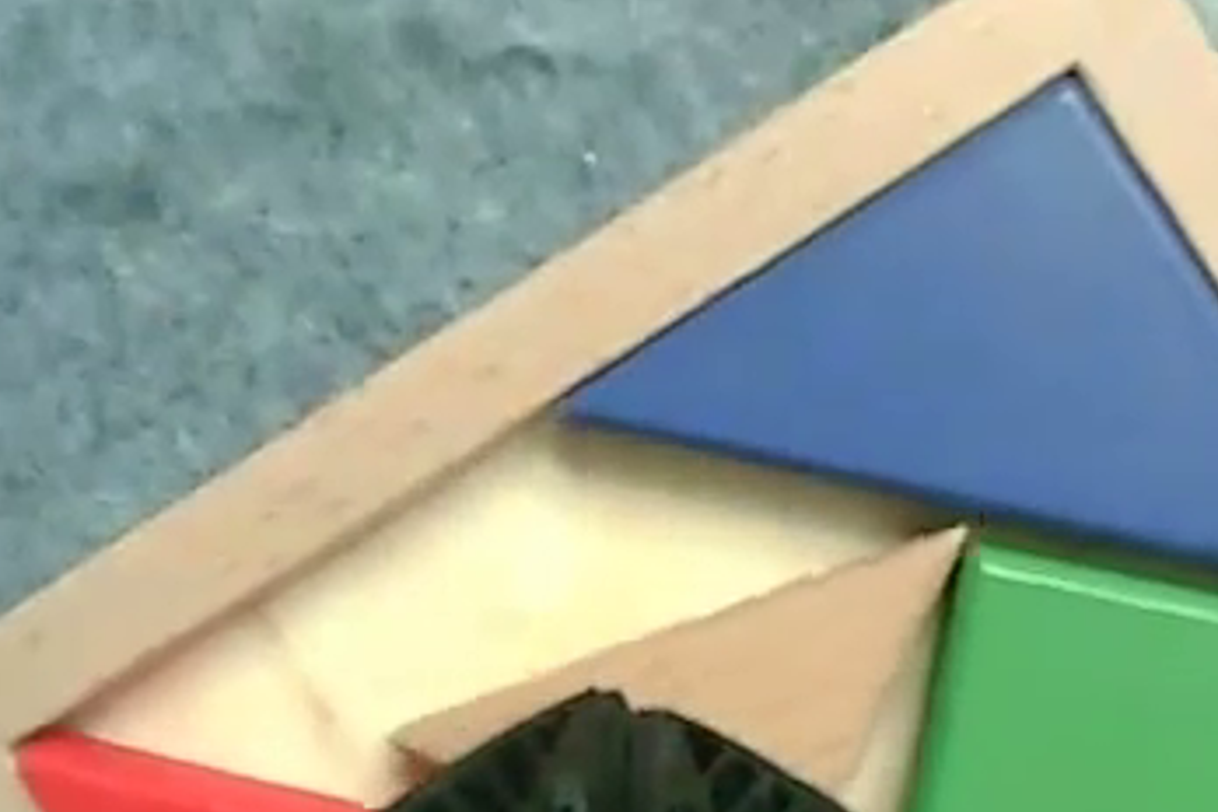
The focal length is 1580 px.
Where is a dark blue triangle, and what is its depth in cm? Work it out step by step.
Location: (1006, 341)
Edges: (983, 516), (1074, 84)
Apparent size = √((1074 − 983)² + (516 − 84)²) = 441 px
Physical size ≈ 3.4 cm
Distance = focal length × physical size / apparent size = 1580 × 3.4 / 441 = 12.2 cm
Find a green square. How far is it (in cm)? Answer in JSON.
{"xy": [1156, 768], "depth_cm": 12.0}
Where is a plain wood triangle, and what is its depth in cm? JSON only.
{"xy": [789, 670], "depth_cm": 12.4}
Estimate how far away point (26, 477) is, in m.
0.136
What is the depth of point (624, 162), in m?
0.132
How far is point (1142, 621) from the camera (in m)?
0.120
